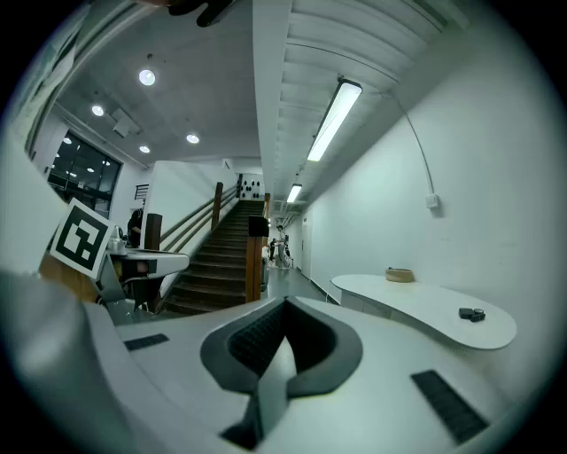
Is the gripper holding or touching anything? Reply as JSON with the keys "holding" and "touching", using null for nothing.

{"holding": null, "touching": null}

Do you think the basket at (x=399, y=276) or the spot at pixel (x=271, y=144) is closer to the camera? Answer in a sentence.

Looking at the basket at (x=399, y=276) and the spot at pixel (x=271, y=144), the camera sits closer to the basket at (x=399, y=276).

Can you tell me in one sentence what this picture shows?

A wide-angle view from a gripper shows a white-walled indoor space with a dark staircase, a corridor under strip lights, and a curved white table on the right with a few small items on it.

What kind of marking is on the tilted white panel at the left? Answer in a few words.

A black and white square marker pattern

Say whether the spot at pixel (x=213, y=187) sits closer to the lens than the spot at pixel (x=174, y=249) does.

Nope

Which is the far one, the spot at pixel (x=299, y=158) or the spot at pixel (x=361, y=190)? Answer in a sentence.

Of the spot at pixel (x=299, y=158) and the spot at pixel (x=361, y=190), the one farther from the camera is the spot at pixel (x=299, y=158).

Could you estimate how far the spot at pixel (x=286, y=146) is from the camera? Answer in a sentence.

The distance from the camera to the spot at pixel (x=286, y=146) is 214 cm.

